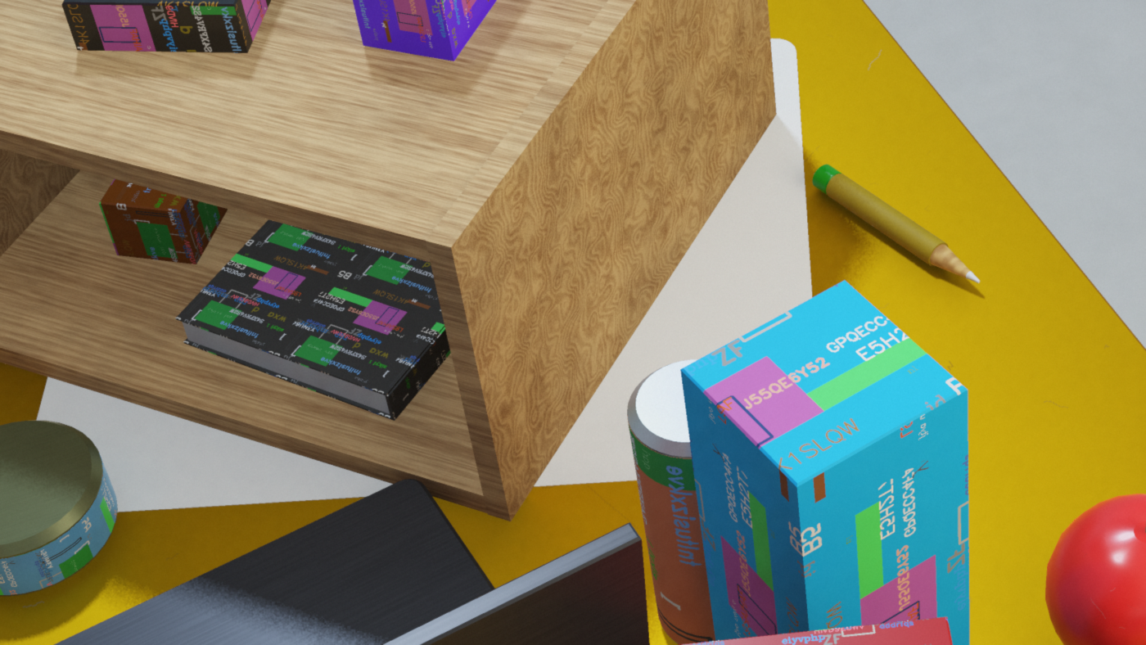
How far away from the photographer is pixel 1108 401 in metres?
1.070

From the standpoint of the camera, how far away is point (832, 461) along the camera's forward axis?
0.802m

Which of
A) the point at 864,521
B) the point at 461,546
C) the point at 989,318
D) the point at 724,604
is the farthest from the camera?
the point at 989,318

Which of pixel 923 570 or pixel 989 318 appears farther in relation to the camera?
pixel 989 318

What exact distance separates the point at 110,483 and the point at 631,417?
0.970 ft

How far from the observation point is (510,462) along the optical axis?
1046 mm

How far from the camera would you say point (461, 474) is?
1070 millimetres

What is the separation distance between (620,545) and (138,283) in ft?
1.656

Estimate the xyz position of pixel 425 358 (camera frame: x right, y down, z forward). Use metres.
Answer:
(-0.070, 0.017, 1.108)

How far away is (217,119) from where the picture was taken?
40.31 inches

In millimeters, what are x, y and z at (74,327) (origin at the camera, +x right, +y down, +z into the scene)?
(-252, 2, 1175)

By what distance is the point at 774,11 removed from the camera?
1.311m

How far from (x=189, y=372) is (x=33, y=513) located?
0.396 ft

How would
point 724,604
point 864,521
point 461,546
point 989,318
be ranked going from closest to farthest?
point 864,521, point 724,604, point 461,546, point 989,318

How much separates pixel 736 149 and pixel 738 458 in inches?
15.62

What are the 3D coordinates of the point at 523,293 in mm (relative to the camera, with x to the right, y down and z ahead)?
(-22, -13, 1016)

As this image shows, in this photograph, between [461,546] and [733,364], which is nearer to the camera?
[733,364]

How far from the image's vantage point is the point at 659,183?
3.685ft

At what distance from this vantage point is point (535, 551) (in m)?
1.048

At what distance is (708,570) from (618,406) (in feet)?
0.643

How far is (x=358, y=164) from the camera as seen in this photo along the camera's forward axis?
0.989m

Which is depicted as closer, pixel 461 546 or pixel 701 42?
pixel 461 546

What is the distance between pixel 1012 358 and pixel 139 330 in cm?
43.1
